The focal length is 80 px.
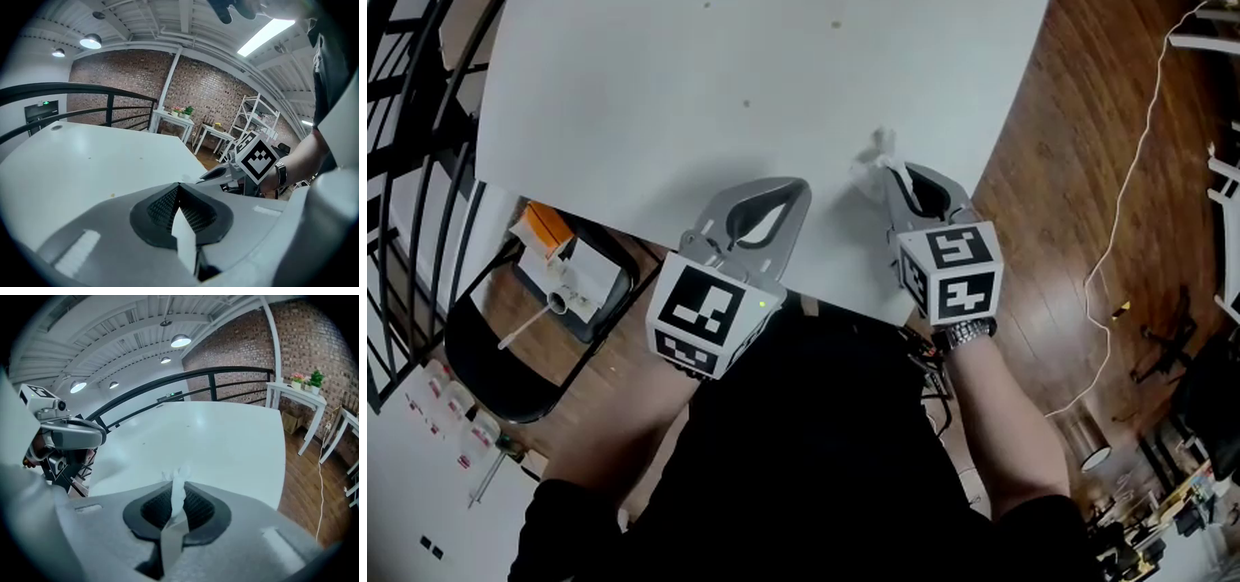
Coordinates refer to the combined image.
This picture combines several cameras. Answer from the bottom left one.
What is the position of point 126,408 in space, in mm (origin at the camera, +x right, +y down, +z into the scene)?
(-3482, -2023, 4729)

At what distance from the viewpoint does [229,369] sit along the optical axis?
79.4 centimetres

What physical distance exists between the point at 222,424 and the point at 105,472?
0.362 metres

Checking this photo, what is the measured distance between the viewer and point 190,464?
0.150 meters

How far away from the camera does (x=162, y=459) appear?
17.8 centimetres

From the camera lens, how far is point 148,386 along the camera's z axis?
723mm

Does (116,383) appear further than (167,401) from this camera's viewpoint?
Yes

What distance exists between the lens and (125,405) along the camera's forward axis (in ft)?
15.228

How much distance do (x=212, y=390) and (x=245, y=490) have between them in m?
1.099

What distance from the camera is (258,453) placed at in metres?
0.123

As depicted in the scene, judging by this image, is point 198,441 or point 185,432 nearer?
point 198,441

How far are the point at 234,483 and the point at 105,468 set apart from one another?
31.9 cm

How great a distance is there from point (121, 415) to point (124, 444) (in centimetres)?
603.2

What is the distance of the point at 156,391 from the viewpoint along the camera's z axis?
4874 mm

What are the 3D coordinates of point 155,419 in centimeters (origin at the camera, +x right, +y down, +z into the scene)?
(-13.0, -10.3, 41.4)

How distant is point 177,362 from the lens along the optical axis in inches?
168.22

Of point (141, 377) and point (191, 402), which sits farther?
point (141, 377)
